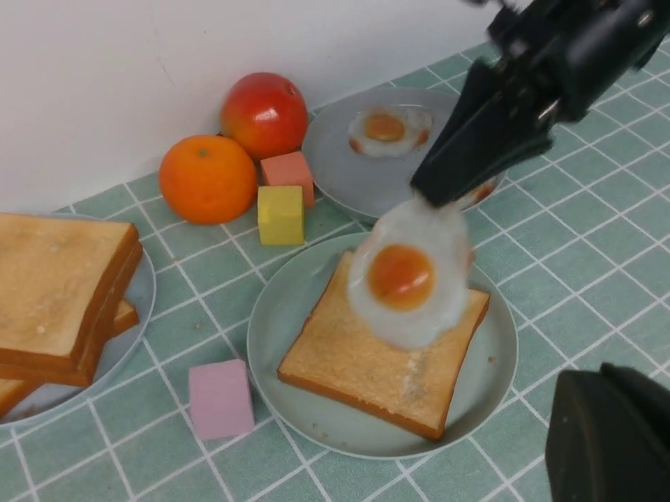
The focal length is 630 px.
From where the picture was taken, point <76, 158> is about 53.5 cm away.
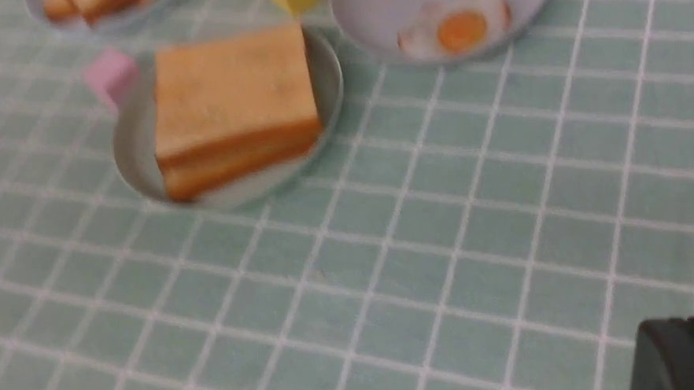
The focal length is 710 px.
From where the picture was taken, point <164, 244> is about 55.0 cm away.
